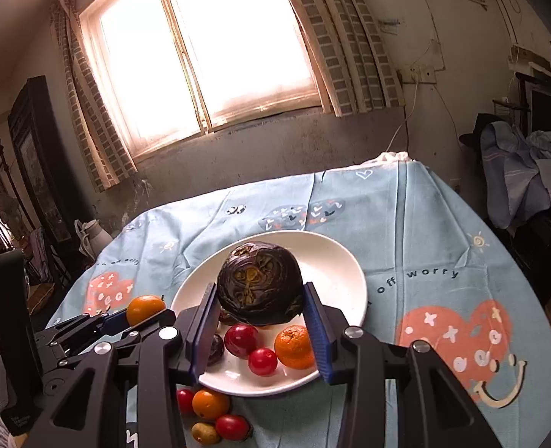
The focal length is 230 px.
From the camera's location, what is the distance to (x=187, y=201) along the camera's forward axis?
2.312 ft

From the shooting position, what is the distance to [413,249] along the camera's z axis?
0.942 feet

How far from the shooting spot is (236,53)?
840mm

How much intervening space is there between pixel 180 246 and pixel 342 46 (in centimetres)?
81.9

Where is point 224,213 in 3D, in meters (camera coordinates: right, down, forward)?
(-0.125, -0.026, 0.565)

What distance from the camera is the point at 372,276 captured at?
280 mm

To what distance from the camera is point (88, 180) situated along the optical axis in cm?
121.0

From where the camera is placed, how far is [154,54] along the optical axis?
33.74 inches

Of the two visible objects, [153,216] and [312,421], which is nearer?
[312,421]

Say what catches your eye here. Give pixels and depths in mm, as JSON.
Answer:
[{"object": "wrinkled dark purple fruit", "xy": [260, 281], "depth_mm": 111}, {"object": "orange fruit", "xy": [144, 308], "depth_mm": 172}]

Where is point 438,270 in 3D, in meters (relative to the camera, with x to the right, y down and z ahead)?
(0.212, 0.057, 0.244)

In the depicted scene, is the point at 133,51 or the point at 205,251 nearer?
the point at 205,251

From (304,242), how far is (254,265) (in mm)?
240

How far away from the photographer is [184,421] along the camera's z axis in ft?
0.561

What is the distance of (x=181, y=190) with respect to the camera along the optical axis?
119.4 cm

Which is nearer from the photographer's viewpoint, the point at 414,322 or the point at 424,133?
the point at 414,322

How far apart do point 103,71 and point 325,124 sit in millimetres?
1304

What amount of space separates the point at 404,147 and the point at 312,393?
3.530 ft
